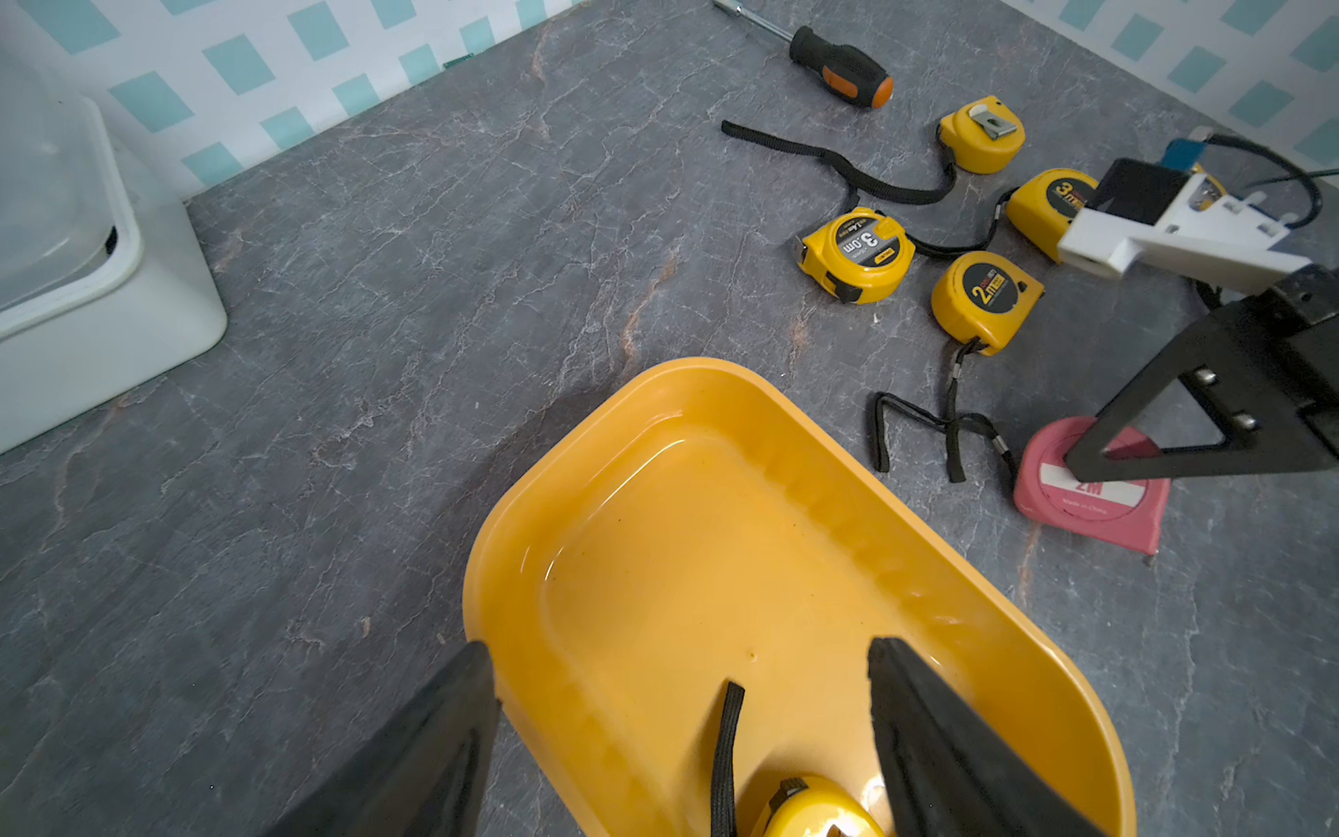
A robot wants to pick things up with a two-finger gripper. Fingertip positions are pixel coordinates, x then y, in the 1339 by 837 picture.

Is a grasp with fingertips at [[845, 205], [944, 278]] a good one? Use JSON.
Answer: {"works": false, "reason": "slips"}

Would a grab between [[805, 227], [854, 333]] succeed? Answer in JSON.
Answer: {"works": true}

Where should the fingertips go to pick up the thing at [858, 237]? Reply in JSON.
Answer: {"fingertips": [[794, 241], [909, 299]]}

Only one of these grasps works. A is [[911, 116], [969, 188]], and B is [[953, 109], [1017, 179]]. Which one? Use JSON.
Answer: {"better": "B", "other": "slips"}

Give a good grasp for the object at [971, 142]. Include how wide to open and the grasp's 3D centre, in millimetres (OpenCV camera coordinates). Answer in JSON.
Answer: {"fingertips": [[928, 119], [1024, 166]], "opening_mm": 81, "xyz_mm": [241, -198, 376]}

